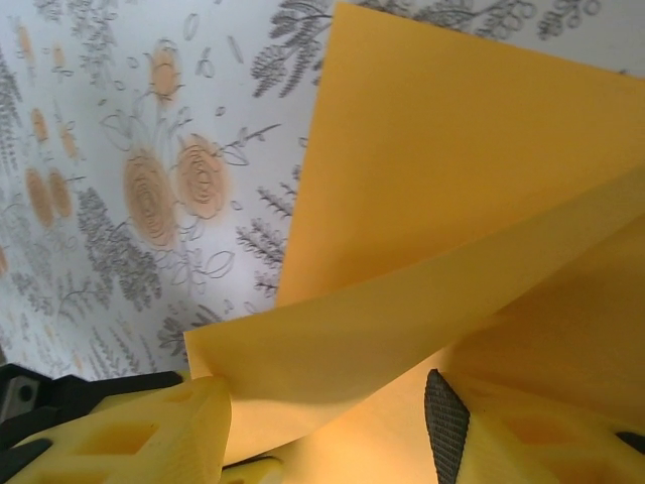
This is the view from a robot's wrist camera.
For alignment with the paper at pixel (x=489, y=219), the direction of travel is right.
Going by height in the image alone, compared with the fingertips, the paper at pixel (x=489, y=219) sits higher.
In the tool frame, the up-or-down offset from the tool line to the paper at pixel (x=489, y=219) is 0.042 m up.
